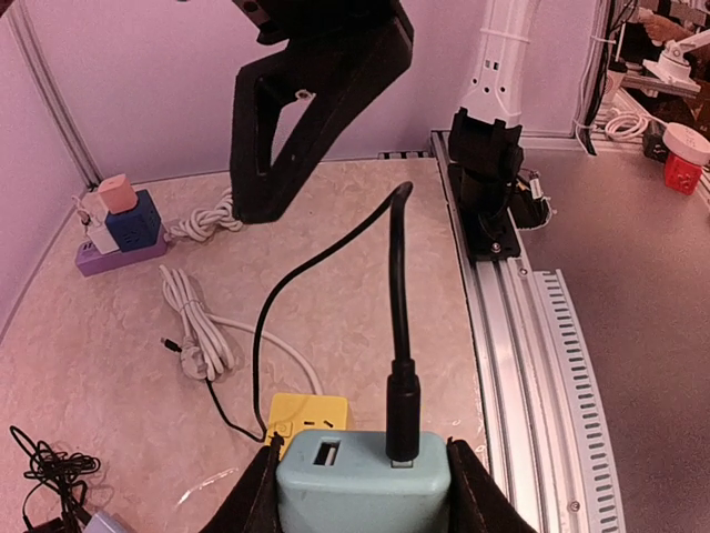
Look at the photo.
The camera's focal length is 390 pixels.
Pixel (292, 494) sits 7.4cm from the camera.
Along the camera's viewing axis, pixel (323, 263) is 49.3cm out.
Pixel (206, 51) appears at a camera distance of 55.5cm.
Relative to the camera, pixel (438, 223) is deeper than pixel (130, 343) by 9.0cm.
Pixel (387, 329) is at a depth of 42.2cm.
